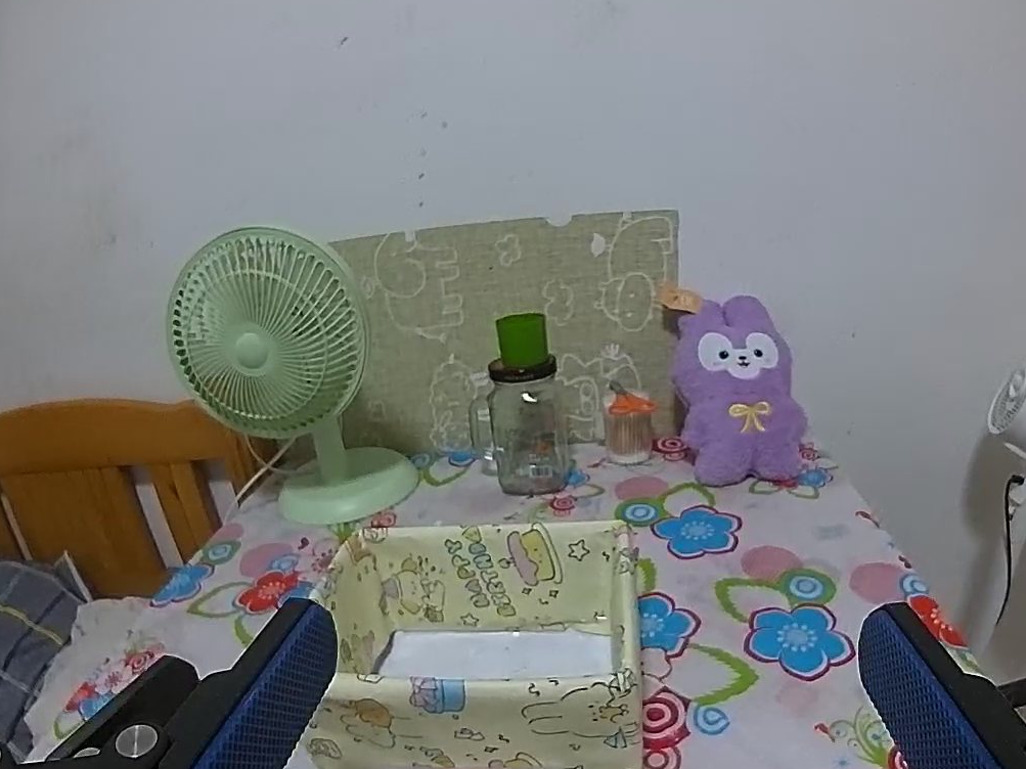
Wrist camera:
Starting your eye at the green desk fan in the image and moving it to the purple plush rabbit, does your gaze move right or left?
Right.
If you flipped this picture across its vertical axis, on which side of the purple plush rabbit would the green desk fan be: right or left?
Right.
